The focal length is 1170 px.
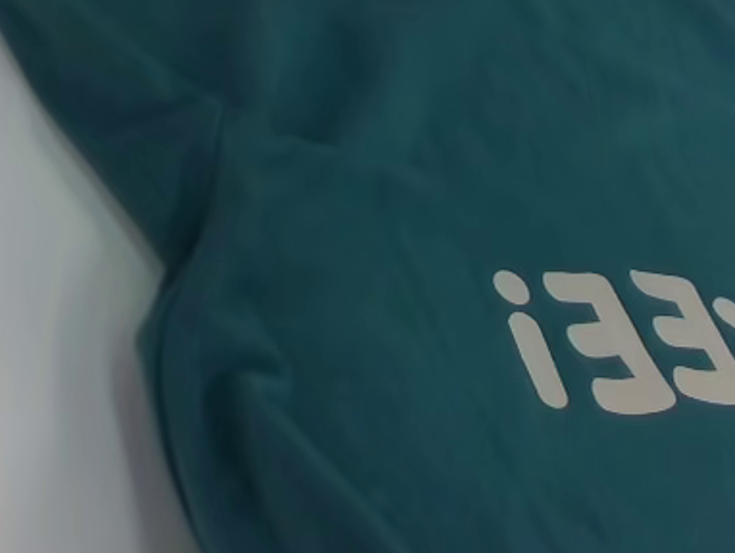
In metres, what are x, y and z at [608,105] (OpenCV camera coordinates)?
(0.095, -0.068, 0.468)

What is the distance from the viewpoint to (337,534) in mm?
268

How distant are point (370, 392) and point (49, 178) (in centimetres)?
10.3

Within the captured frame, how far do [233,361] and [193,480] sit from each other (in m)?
0.031

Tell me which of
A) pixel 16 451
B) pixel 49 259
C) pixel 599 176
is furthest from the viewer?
pixel 599 176

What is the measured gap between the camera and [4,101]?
0.320 meters

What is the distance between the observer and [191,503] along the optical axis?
26.0 centimetres

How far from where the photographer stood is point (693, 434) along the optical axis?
1.201 ft

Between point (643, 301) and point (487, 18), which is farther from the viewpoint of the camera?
point (487, 18)

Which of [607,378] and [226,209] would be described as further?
[607,378]

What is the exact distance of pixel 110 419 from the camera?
10.76 inches

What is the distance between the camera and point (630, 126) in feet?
1.532

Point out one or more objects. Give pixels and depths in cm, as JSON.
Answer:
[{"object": "shirt", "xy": [493, 143], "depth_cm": 41.5}]

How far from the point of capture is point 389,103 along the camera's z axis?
396 millimetres

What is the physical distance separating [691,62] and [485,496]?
0.289 meters

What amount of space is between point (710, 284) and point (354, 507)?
0.686 feet

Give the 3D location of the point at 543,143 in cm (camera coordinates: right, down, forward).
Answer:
(6.4, -4.9, 43.0)

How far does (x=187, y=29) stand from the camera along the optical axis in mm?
372
